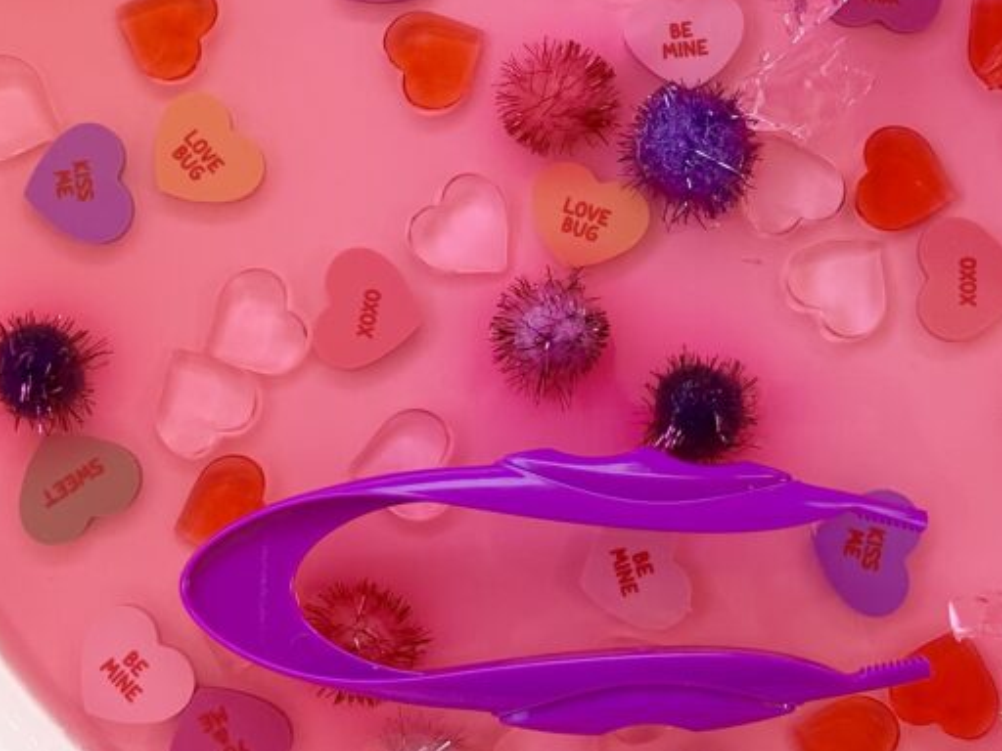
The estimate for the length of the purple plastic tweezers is 140 mm.
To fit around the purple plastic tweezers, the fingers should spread 50 mm.
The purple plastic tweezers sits 502 mm from the camera.
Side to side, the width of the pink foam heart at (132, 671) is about 24 mm.
